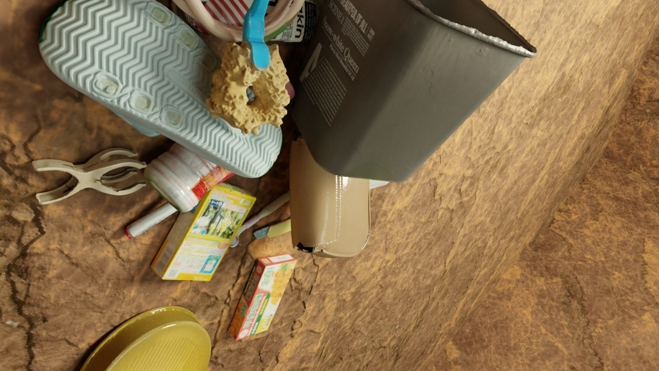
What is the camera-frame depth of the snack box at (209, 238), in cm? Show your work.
Opposite edges: (230, 184), (176, 280)
Real size parallel to the image plane ≈ 14.6 cm
Size in pixels = √((230 - 176)² + (280 - 184)²) = 110 px
Focal length ≈ 470 px
Depth = focal length × real size / size in pixels = 470 × 14.6 / 110 = 62.4 cm
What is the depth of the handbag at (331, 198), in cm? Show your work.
Opposite edges: (303, 138), (303, 251)
Real size parallel to the image plane ≈ 16.6 cm
Size in pixels = 251 - 138 = 113 px
Depth = focal length × real size / size in pixels = 470 × 16.6 / 113 = 69.0 cm
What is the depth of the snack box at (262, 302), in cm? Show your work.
Opposite edges: (277, 255), (244, 337)
Real size parallel to the image plane ≈ 15.3 cm
Size in pixels = √((277 - 244)² + (337 - 255)²) = 88 px
Depth = focal length × real size / size in pixels = 470 × 15.3 / 88 = 81.7 cm
